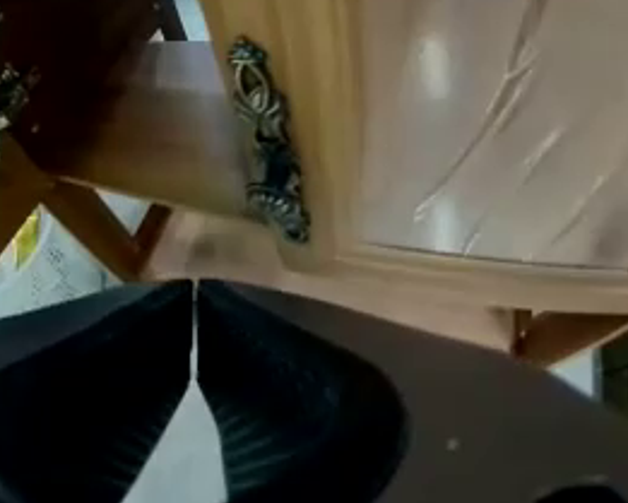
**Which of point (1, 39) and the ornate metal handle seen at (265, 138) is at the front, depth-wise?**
The ornate metal handle seen at (265, 138)

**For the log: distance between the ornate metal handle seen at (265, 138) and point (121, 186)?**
208 mm

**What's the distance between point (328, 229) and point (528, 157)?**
110 mm

